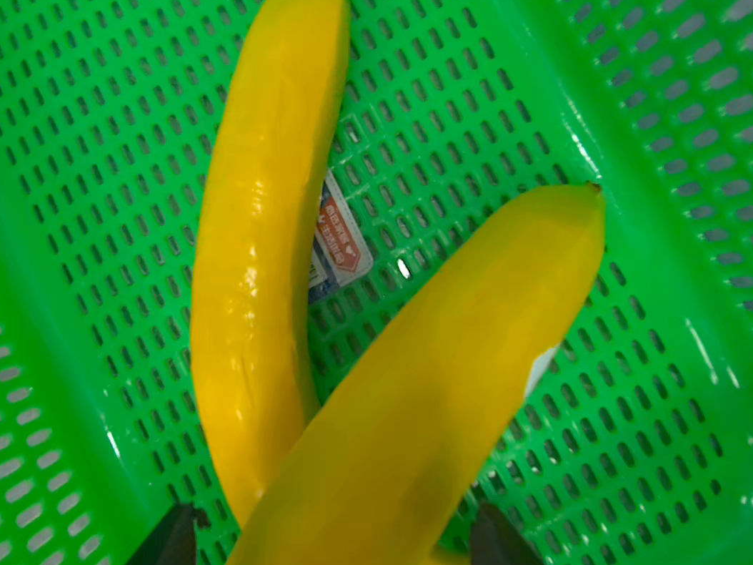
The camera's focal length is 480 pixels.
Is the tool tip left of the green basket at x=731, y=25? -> yep
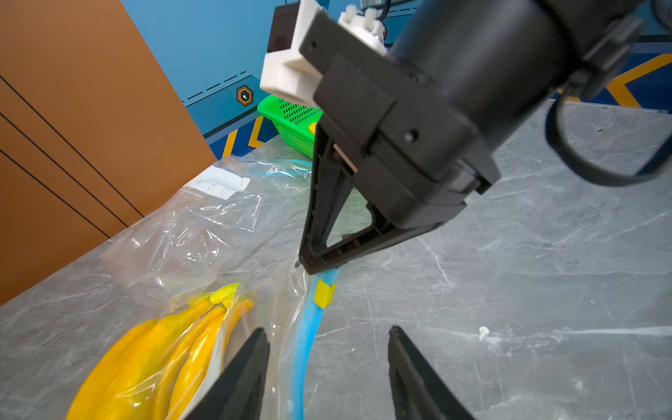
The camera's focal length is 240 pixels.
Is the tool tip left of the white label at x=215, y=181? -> nope
